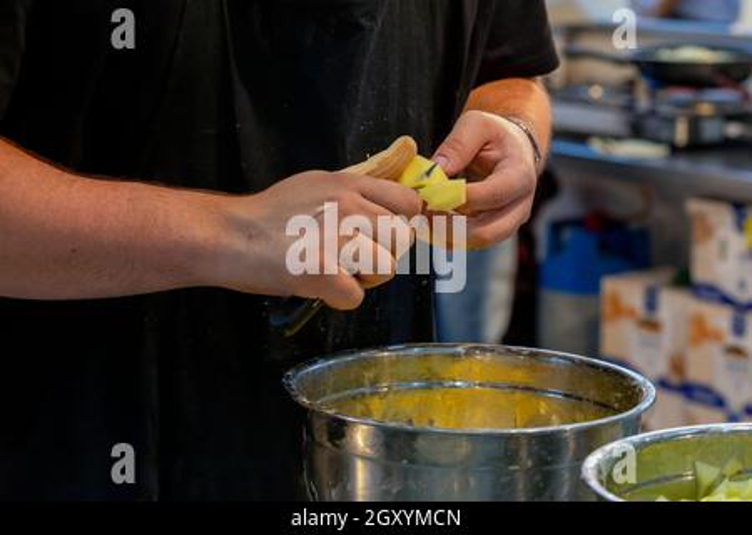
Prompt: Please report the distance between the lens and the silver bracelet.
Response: 1.60 m

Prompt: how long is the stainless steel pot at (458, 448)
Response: 0.19 m

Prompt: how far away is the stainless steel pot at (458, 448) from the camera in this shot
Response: 1.21 m

